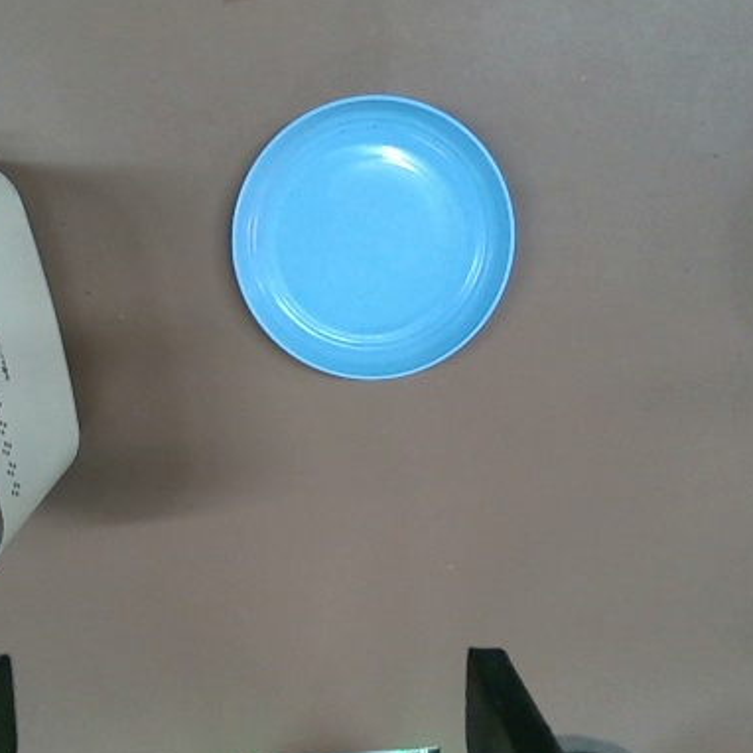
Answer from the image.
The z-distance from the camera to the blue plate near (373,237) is 54.9 centimeters.
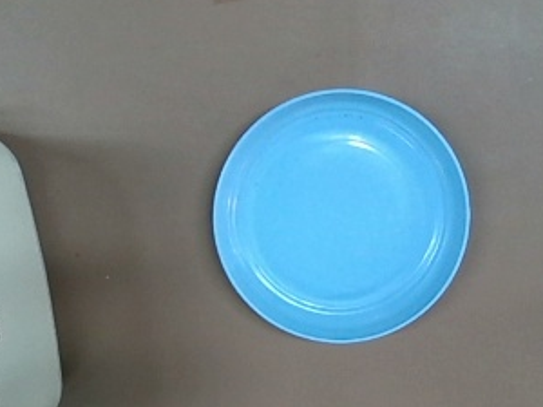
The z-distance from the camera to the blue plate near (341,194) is 55.2 centimeters.
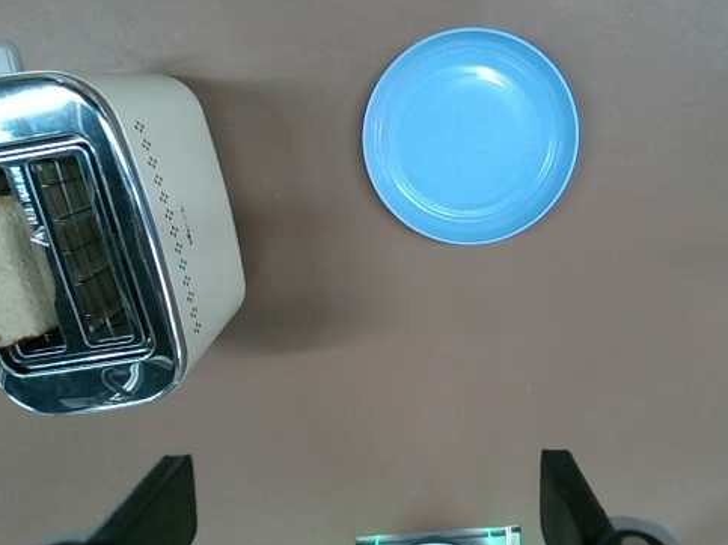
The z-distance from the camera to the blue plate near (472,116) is 54.4 centimeters.
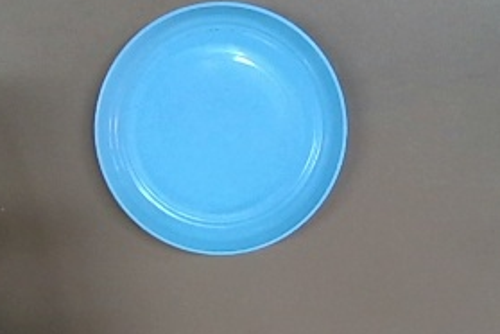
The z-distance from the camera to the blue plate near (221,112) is 55.6 centimeters.
